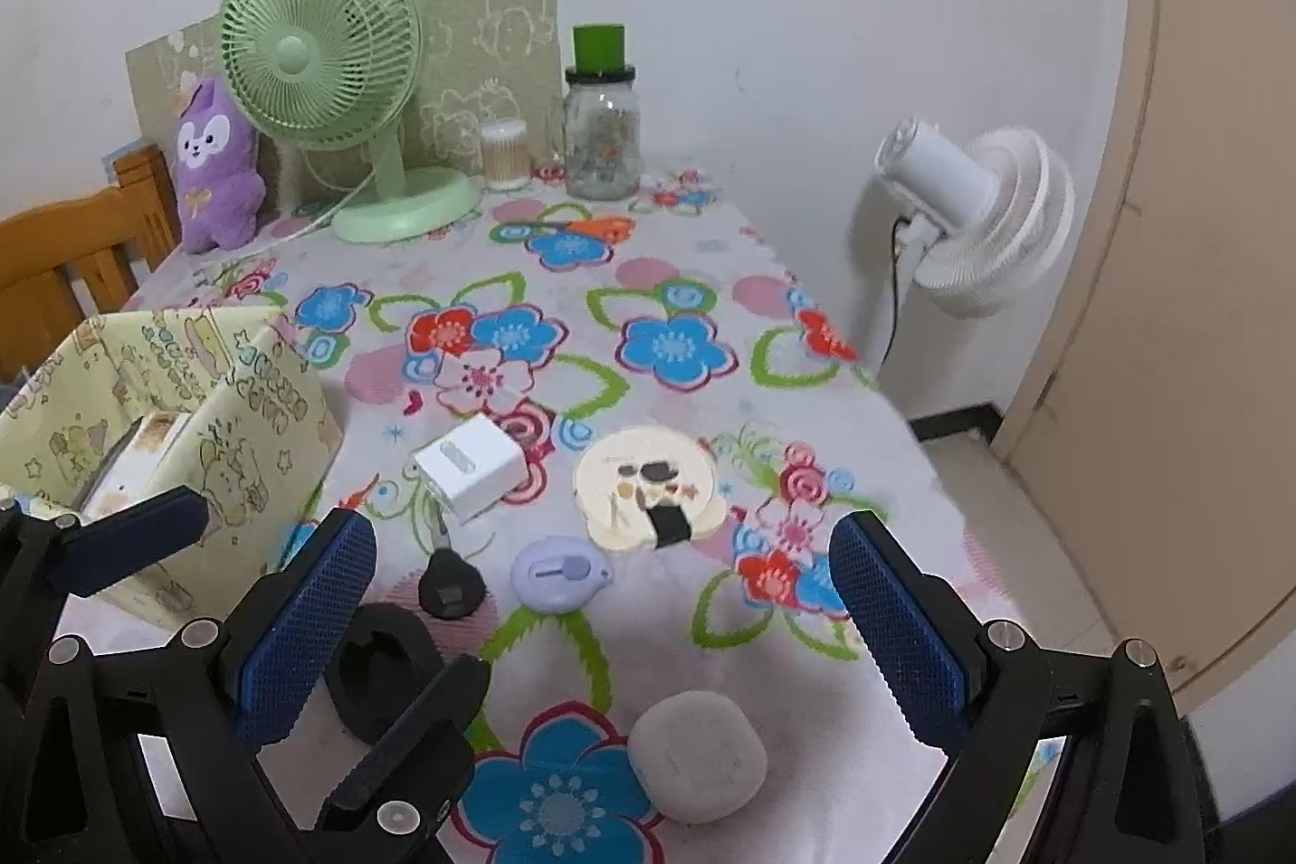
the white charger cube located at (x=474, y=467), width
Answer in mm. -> 47mm.
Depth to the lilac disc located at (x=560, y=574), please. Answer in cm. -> 23.4cm.
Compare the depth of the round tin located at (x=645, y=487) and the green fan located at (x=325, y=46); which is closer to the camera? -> The round tin.
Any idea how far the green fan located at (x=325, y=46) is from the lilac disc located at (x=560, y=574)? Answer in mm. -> 434mm.
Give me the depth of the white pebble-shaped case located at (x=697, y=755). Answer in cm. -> 15.9cm.
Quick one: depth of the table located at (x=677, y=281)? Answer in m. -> 0.445m.
